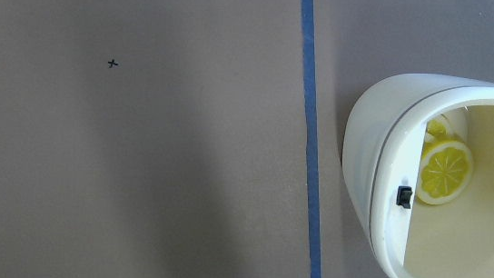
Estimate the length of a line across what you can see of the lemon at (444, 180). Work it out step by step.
Real size: about 5.9 cm
Endpoints: (440, 204), (451, 139)
Apparent size = sqrt((451 - 440)^2 + (204 - 139)^2) = 66 px
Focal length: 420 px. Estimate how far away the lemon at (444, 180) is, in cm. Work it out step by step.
Depth = focal length * real size / apparent size = 420 * 5.9 / 66 = 37.5 cm
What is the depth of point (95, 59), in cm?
35.6
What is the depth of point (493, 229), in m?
0.33
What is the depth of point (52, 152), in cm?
37.1
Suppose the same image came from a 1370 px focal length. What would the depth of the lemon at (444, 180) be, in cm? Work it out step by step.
Depth = focal length * real size / apparent size = 1370 * 5.9 / 66 = 122.5 cm
